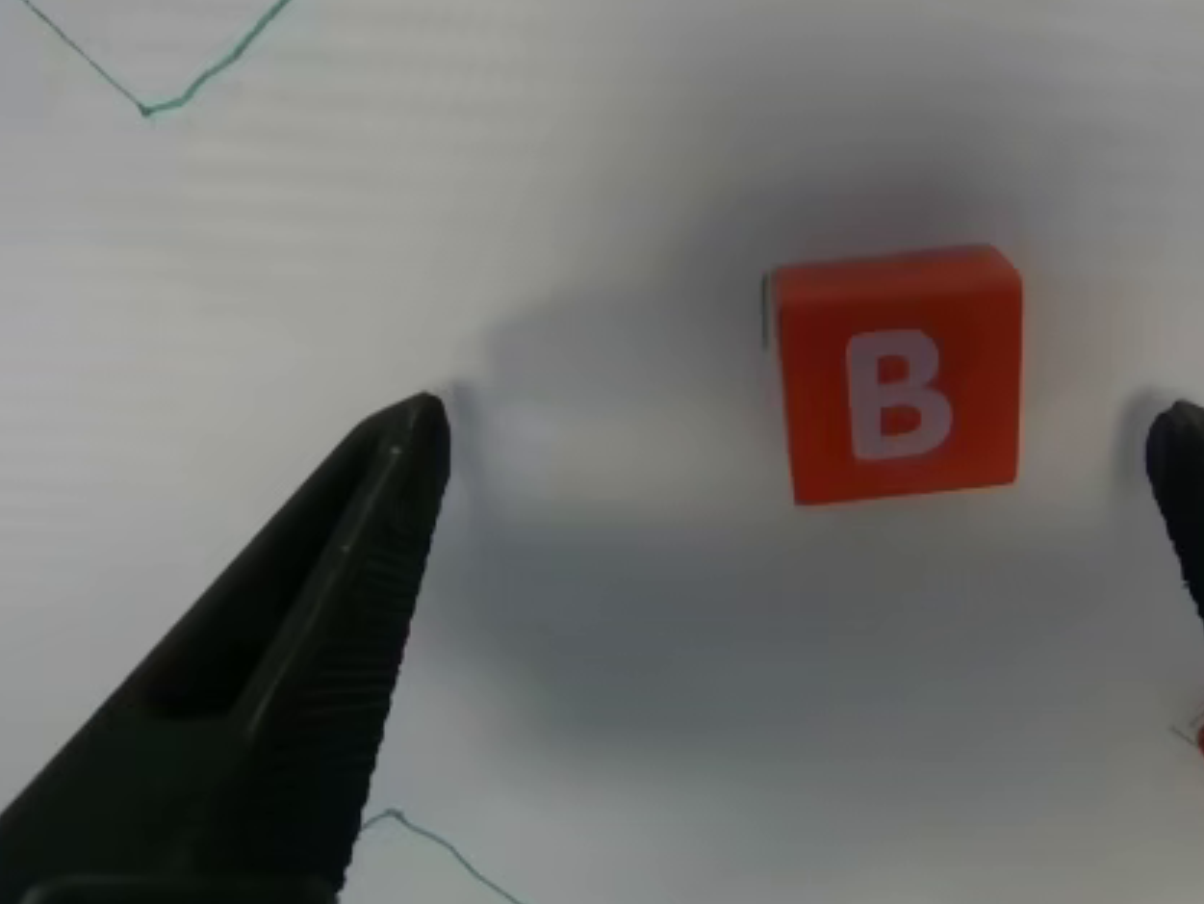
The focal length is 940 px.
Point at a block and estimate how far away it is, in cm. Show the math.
Pixel: (899, 324)
Edge pixels: (784, 387), (1020, 361)
Span in the image = √((1020 − 784)² + (387 − 361)²) = 237 px
Physical span ≈ 2.9 cm
Depth = focal length × physical span / span in the image = 940 × 2.9 / 237 = 11.5 cm
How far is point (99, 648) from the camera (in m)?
0.155
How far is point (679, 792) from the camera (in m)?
0.172
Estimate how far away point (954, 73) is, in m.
0.116
